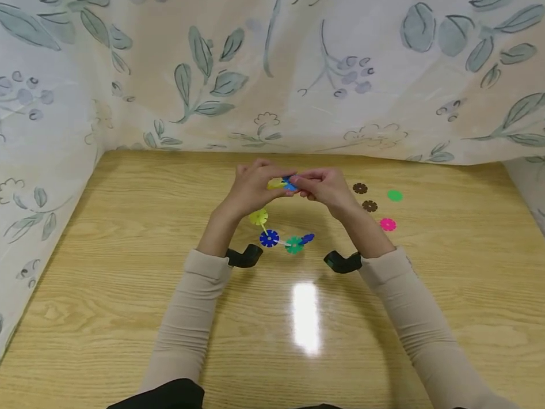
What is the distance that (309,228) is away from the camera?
1.860 ft

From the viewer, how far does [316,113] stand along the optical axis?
49.0 centimetres

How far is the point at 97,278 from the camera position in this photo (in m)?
0.514

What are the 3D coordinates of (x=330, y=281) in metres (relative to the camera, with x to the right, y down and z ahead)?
(0.109, 0.160, 0.505)

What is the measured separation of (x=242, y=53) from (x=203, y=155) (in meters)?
0.342

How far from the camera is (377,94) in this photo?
453 mm

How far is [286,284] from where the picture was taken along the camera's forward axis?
0.502m

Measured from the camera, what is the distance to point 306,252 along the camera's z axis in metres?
0.536

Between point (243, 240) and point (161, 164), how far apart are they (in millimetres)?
316

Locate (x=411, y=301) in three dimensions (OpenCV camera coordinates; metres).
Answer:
(0.185, 0.143, 0.356)

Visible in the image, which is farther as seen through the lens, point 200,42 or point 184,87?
point 184,87

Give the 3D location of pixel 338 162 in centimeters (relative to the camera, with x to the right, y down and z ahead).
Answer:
(16.7, -11.7, 67.9)

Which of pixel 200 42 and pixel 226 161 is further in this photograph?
pixel 226 161

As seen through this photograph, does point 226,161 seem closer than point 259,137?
No

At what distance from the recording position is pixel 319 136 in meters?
0.547

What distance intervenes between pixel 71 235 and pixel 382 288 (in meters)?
0.601

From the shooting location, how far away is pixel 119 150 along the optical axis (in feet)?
2.307

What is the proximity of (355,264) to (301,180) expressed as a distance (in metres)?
0.171

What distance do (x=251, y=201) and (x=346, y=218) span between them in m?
0.143

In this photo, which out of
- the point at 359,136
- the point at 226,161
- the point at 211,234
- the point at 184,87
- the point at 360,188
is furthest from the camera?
the point at 226,161

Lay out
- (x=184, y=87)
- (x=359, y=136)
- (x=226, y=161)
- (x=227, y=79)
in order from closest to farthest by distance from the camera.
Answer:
(x=227, y=79) < (x=184, y=87) < (x=359, y=136) < (x=226, y=161)

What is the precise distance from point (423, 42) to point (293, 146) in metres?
0.290

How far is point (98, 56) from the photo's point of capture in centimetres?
47.2
